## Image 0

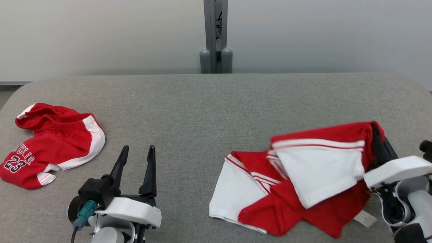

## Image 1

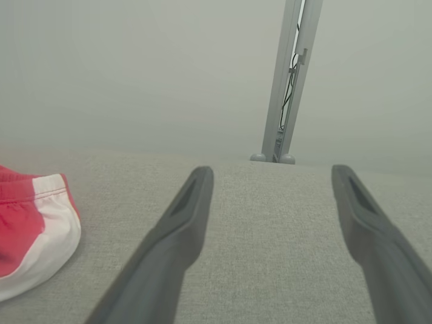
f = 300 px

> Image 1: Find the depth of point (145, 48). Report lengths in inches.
24.7 in
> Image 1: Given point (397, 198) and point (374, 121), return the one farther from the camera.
point (374, 121)
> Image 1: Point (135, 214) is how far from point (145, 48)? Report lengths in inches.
16.9 in
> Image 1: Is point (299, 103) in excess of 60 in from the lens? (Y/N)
N
